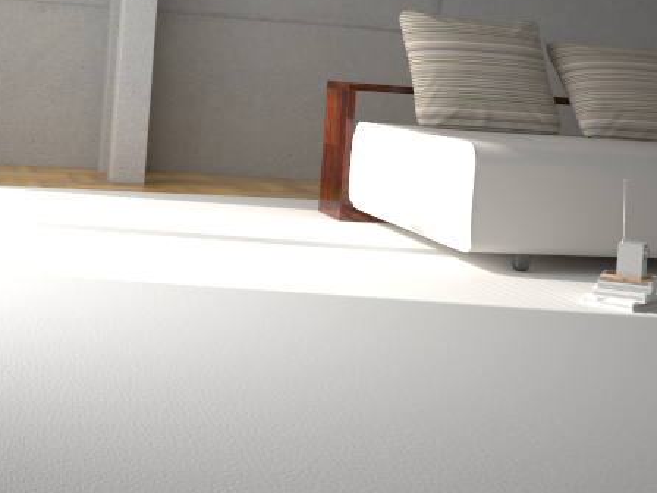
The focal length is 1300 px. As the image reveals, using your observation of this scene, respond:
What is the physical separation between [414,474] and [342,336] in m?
1.26

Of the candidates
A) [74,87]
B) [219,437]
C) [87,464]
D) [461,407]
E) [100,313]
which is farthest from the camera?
[74,87]

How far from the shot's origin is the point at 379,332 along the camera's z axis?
12.9ft

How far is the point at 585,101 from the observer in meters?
6.69

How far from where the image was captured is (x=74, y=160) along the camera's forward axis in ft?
28.5

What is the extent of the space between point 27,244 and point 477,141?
1866 millimetres

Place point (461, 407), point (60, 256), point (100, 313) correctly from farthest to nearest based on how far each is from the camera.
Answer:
point (60, 256), point (100, 313), point (461, 407)

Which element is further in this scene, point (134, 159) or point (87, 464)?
point (134, 159)

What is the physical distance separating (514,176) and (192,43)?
160 inches

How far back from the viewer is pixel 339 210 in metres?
6.74

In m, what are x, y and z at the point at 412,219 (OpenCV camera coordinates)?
(0.37, -0.12, 5.79)

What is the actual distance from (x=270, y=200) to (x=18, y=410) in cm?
473

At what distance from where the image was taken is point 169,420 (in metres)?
2.84

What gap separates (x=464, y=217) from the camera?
206 inches

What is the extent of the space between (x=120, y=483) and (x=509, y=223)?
3.10 metres

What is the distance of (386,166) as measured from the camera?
6127 mm

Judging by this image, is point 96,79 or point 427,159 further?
point 96,79

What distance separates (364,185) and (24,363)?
3.39m

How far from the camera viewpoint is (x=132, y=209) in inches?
259

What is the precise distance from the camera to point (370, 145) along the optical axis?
6369mm

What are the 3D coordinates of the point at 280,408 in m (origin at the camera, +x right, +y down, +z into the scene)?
(-0.11, 0.36, 3.00)

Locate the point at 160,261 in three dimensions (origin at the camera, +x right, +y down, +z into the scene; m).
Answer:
(-0.64, 0.05, 4.96)
